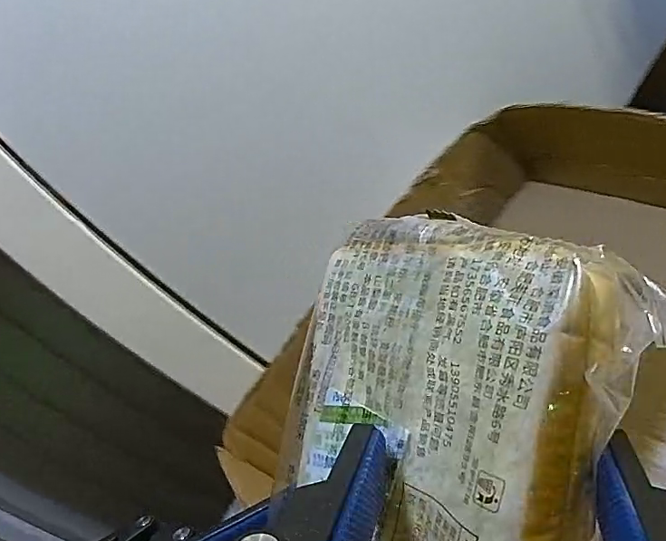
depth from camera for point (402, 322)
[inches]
4.9

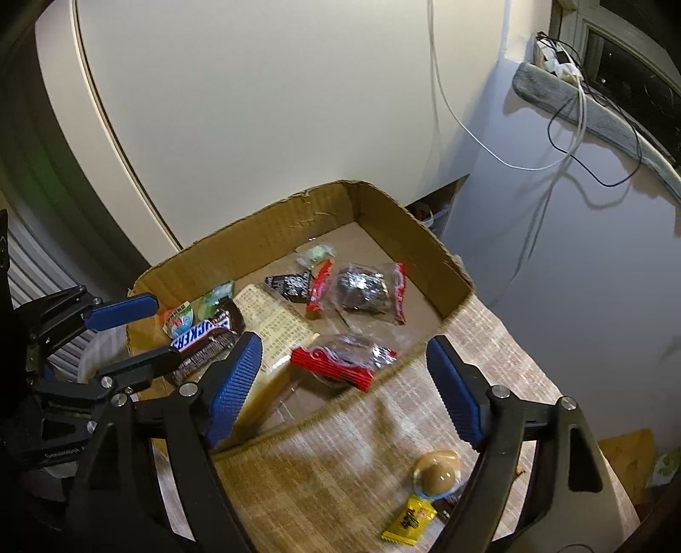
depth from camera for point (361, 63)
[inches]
9.3

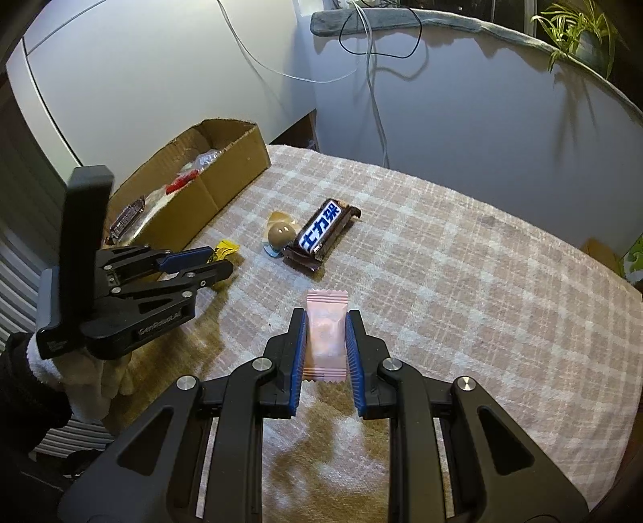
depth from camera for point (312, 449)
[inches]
5.3

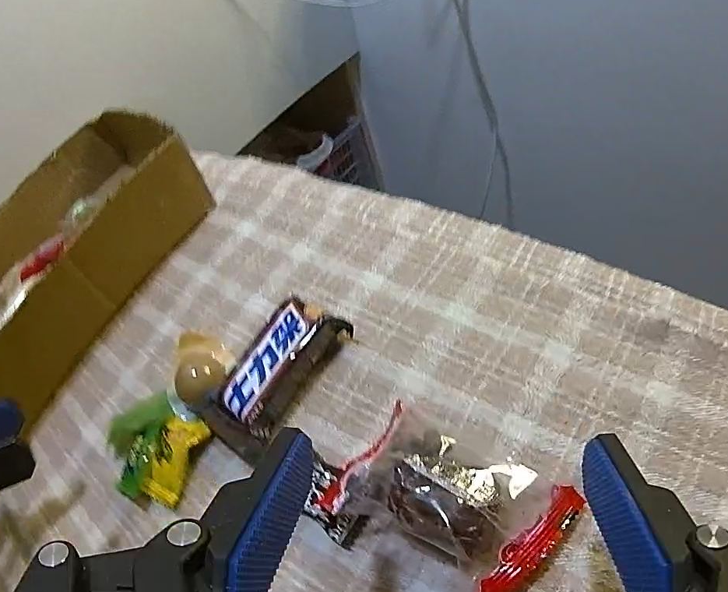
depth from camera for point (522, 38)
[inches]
20.7

